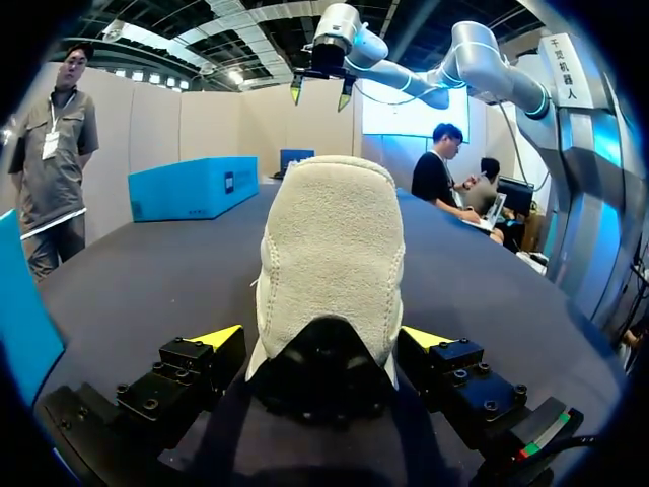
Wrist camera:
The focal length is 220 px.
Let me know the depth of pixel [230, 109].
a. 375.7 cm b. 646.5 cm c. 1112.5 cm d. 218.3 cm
d
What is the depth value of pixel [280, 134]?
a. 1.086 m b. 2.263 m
b
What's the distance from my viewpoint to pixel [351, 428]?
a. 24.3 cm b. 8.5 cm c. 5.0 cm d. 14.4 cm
b
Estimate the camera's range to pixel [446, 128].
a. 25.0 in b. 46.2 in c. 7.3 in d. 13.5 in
b
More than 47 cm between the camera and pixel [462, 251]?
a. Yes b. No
b
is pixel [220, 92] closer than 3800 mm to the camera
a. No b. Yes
b
